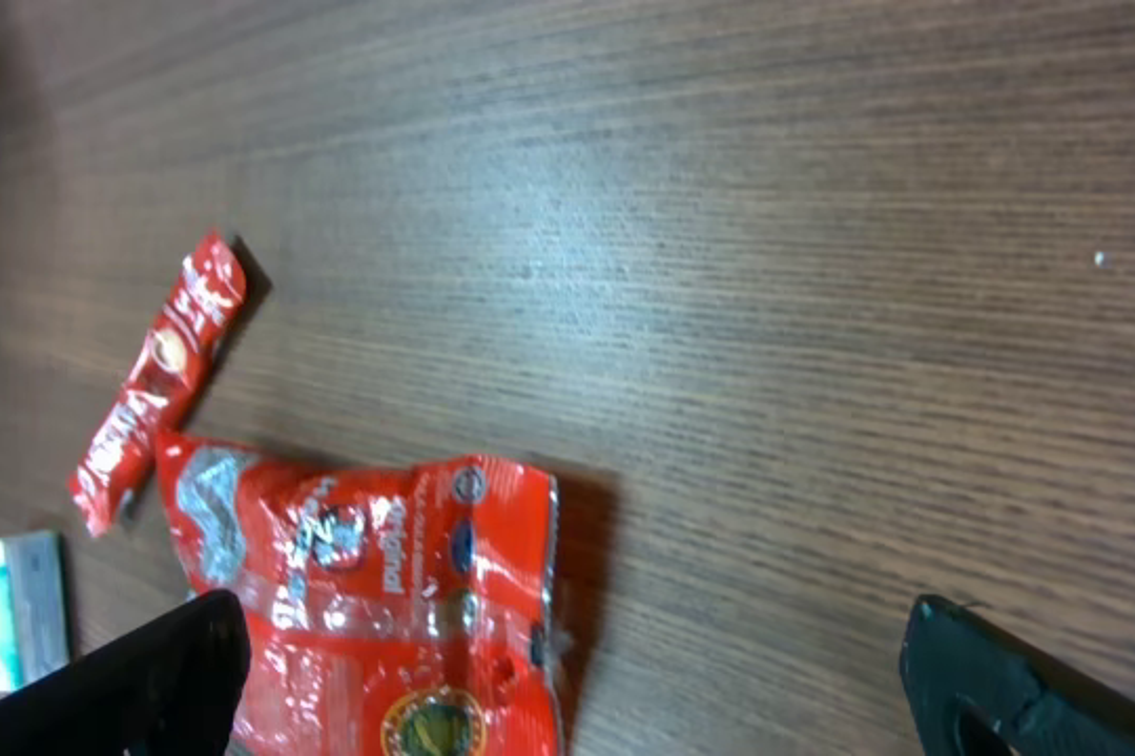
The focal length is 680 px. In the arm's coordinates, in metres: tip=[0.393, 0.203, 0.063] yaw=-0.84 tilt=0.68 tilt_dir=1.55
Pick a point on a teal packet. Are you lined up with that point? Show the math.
Teal packet: pixel (15, 584)
Going straight down, the gripper lands at: (737, 533)
Gap right in the image ≈ -0.351 m
Gap up in the image ≈ -0.062 m
Image right, in the arm's axes = (cos(yaw), sin(yaw)) = (cos(-0.84), sin(-0.84)) = (0.667, -0.745)
Image up, in the arm's axes = (-sin(yaw), cos(yaw)) = (0.745, 0.667)
Move = gap right × image right + gap up × image up = -0.351 × (0.667, -0.745) + (-0.062) × (0.745, 0.667) = (-0.280, 0.220) m
Target = tip + move = (0.393, 0.203) + (-0.280, 0.220) = (0.113, 0.423) m
Distance to move = √((-0.280)² + 0.220²) = 0.356 m
Lined up (within 0.02 m)? 0.356 ≥ 0.02, so no
